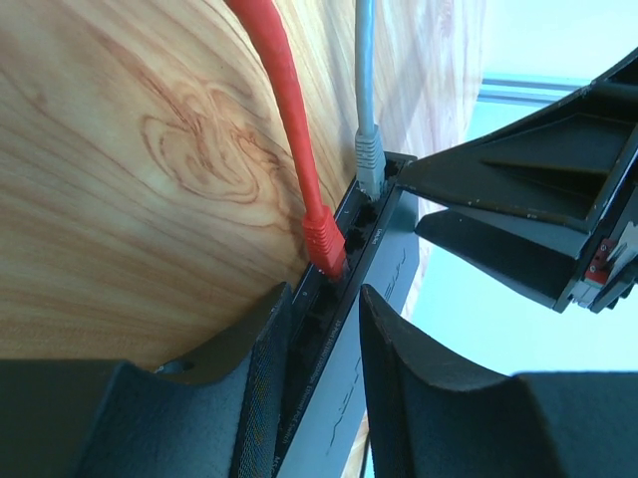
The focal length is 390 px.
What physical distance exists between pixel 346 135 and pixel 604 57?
464 millimetres

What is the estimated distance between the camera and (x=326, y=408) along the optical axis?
151 millimetres

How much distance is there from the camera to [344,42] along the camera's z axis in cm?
14.8

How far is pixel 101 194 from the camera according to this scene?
0.243ft

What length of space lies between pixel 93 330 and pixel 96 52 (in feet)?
0.175

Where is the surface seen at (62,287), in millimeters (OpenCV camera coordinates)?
(-49, 8, 71)

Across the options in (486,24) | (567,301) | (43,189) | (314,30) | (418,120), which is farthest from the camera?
(486,24)

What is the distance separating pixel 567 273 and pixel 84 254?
0.201 m

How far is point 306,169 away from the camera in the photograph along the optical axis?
0.383ft

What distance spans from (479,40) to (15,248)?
483mm

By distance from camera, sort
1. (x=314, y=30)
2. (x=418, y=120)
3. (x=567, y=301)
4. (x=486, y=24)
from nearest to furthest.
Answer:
(x=314, y=30)
(x=567, y=301)
(x=418, y=120)
(x=486, y=24)

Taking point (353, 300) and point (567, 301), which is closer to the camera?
point (353, 300)

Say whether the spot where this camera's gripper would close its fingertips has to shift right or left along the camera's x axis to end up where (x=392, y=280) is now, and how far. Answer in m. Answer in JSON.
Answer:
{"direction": "right", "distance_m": 0.035}

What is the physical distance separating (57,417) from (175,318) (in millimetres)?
73

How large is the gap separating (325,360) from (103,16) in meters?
0.118

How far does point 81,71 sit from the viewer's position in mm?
65

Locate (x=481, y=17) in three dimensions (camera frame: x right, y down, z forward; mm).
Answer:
(165, -237, 405)

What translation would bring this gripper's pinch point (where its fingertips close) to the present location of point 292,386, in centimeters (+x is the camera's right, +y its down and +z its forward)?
(-1.1, 3.1, -1.1)

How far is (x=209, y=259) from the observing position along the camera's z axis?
0.352 feet

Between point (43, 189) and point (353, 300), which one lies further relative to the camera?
point (353, 300)

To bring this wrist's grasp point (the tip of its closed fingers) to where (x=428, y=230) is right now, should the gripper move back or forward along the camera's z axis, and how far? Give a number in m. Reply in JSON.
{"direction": "forward", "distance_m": 0.070}

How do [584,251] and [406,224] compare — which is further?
[406,224]

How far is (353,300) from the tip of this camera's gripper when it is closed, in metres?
0.013

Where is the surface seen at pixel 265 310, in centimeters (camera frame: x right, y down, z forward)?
(-1.7, 2.0, 11.1)

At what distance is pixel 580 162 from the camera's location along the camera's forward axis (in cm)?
14.2

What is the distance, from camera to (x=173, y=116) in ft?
0.279

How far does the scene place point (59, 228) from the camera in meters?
0.068
